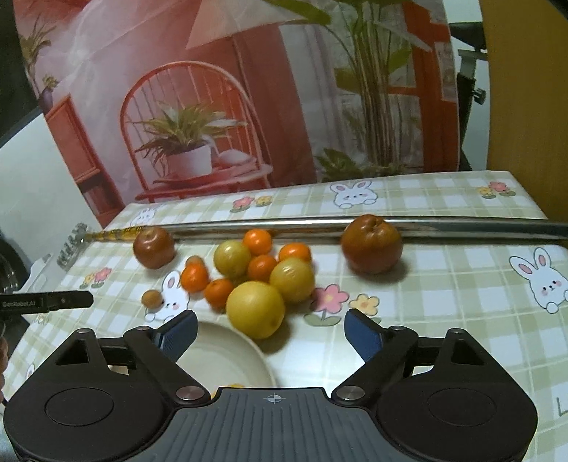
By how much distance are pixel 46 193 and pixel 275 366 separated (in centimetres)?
162.3

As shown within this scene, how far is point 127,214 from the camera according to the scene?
2.325 feet

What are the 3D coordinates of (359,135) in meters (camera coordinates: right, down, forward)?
(0.206, -0.261, 0.696)

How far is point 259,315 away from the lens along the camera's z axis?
0.265 m

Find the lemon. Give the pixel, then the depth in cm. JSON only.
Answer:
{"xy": [255, 309], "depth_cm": 26.6}

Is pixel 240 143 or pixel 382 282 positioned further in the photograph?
pixel 240 143

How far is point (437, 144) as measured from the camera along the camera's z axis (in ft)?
2.146

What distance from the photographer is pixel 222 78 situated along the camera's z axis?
64.1 centimetres

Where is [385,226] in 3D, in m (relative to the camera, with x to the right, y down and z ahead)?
(0.119, -0.007, 0.304)

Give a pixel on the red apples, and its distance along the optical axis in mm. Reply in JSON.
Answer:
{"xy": [153, 247], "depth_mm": 421}

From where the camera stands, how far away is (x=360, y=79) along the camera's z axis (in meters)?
0.601

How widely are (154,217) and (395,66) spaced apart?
721 mm

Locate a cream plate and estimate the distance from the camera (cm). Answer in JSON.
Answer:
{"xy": [225, 359], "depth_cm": 26.9}

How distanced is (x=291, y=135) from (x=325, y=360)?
0.623 meters

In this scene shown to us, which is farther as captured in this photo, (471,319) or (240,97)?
(240,97)

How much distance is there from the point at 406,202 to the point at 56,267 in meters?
1.575

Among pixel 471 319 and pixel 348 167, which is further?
pixel 348 167

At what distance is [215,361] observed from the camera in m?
0.269

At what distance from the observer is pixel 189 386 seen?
57 millimetres

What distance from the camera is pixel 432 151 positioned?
667 millimetres
